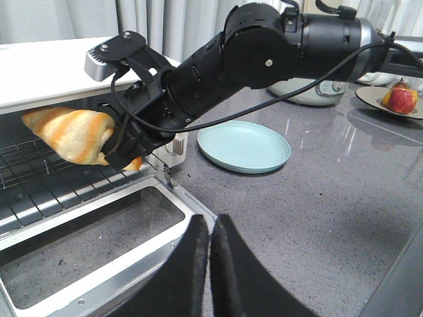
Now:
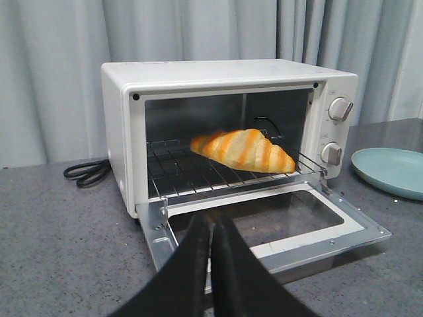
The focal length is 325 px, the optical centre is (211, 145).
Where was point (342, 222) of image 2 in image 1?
[184, 217]
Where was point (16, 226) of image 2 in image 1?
out of view
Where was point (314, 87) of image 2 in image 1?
hidden
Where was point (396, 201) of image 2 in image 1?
[233, 176]
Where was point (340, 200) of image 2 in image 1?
[183, 192]
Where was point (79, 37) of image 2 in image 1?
out of view
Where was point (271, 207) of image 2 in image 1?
[119, 206]
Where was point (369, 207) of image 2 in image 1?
[210, 187]
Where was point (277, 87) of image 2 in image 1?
[109, 91]
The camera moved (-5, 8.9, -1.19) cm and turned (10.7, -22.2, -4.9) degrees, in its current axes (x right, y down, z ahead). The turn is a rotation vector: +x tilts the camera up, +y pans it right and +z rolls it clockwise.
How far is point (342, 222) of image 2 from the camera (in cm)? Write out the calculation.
Match in image 1: (184, 217)
Lens distortion: small
Corrected for the turn = (184, 217) rotated by (-10.7, 22.2, 4.9) degrees = (306, 292)
Disparity in y = 292 - 222 = 70 px
Pixels from centre = 292 - 145 = 147 px
Depth = (focal length * move down - pixels from centre * move ahead) / disparity = (325 * 8.9 - 147 * (-1.19)) / 70 = (2892.5 - (-174.93)) / 70 = 3067.43 / 70 = 43.8 cm
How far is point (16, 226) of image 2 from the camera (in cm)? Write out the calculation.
Match in image 1: out of view, so can't triangulate
Depth by eye: about 45.8 cm
